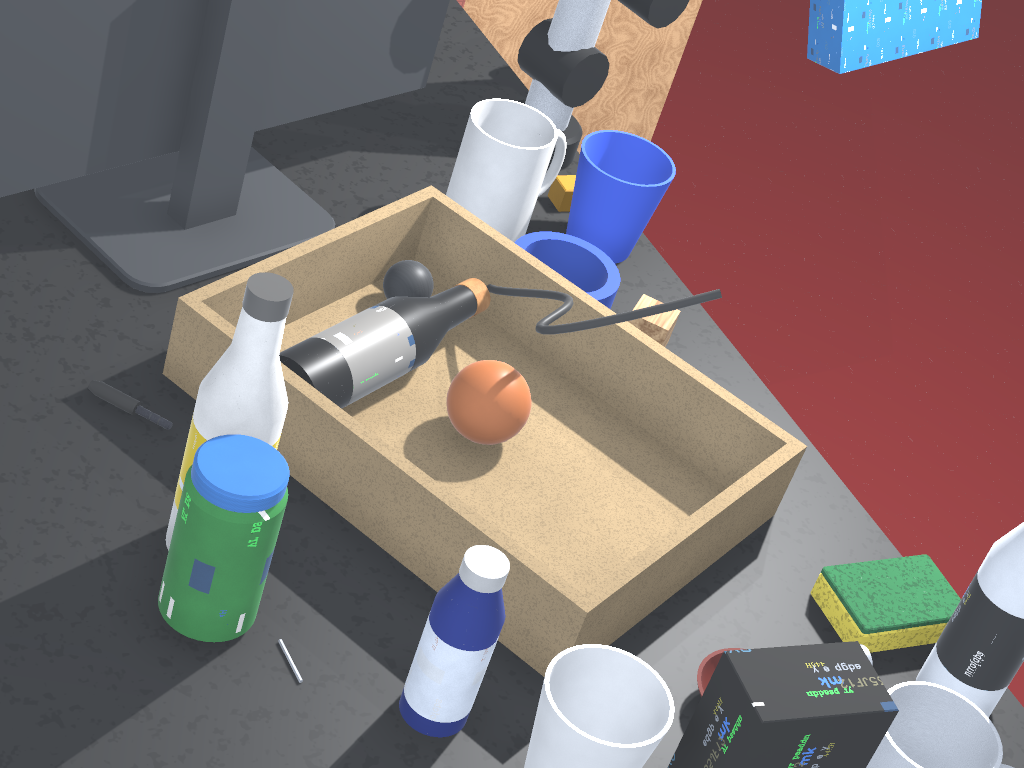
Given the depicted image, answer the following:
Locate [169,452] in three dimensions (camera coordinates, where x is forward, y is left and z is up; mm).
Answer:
(1453, 253, -51)

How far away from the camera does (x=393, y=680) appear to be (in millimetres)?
1338

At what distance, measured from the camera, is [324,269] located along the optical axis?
1.601 m

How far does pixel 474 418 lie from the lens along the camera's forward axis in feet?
4.965

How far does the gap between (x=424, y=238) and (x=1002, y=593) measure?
59.4 centimetres

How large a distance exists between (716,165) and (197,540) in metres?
2.311

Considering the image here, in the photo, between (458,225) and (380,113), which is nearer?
(458,225)

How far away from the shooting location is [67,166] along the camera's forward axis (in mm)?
1547

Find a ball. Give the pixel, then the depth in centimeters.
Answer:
[408, 280], 163.5 centimeters

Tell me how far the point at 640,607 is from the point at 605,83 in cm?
192.1

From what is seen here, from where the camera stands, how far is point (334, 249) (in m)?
1.595

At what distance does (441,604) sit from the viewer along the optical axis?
1.255 m

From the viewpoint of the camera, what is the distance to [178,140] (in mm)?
1622

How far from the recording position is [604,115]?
10.763 feet

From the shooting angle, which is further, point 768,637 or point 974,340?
point 974,340

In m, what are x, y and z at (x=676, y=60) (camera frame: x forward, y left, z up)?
(3.271, -0.274, 0.538)

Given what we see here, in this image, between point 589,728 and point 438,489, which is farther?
point 438,489

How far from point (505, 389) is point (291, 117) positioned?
0.358 m
